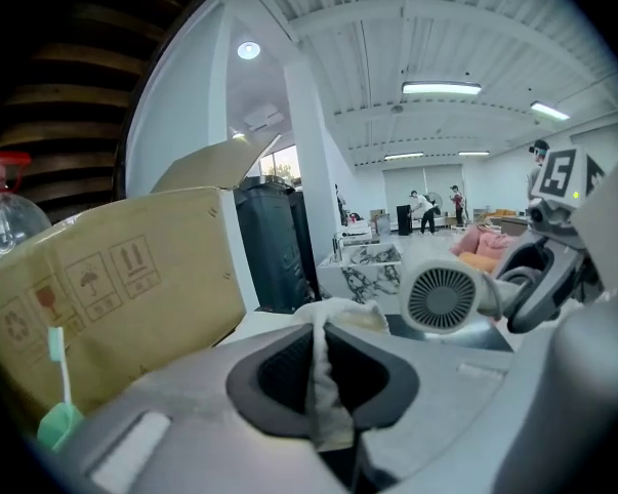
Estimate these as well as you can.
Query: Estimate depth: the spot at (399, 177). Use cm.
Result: About 410.4 centimetres.
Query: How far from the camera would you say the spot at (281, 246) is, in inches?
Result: About 35.8 inches.
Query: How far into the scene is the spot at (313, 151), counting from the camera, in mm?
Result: About 1107 millimetres.
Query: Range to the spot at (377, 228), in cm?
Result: About 470.9 centimetres.
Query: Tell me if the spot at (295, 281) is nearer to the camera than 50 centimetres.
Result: No.
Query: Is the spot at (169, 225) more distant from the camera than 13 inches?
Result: No.
